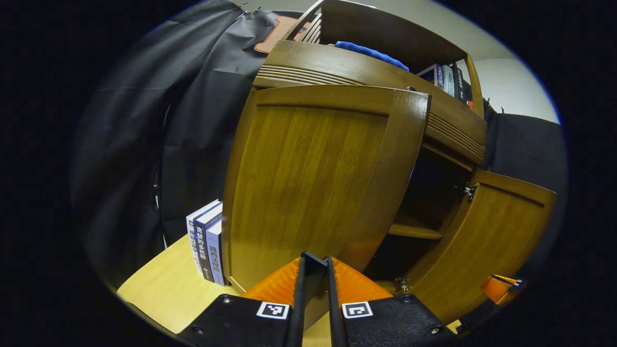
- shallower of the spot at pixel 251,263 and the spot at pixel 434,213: The spot at pixel 251,263.
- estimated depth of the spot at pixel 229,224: 11.5 in.
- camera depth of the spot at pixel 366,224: 5.6 in.
